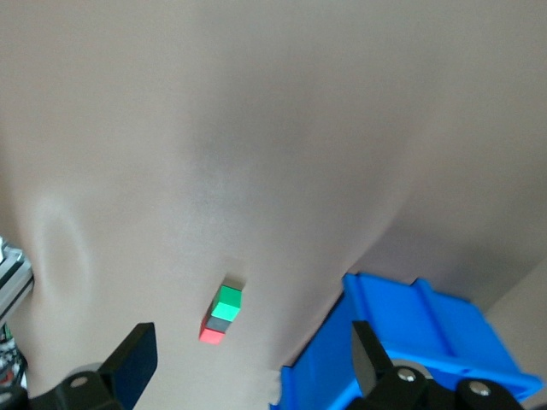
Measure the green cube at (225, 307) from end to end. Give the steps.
Physical span ≈ 4.8 cm
Opposite edges: (222, 318), (232, 288)
Span in pixels = √((232 − 222)² + (318 − 288)²) = 32 px
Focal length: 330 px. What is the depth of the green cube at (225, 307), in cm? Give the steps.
Depth = focal length × physical span / span in pixels = 330 × 4.8 / 32 = 49.5 cm
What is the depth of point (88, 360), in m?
0.644
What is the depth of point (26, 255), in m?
0.482
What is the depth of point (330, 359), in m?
0.514
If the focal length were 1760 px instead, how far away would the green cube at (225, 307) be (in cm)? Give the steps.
Depth = focal length × physical span / span in pixels = 1760 × 4.8 / 32 = 264.0 cm
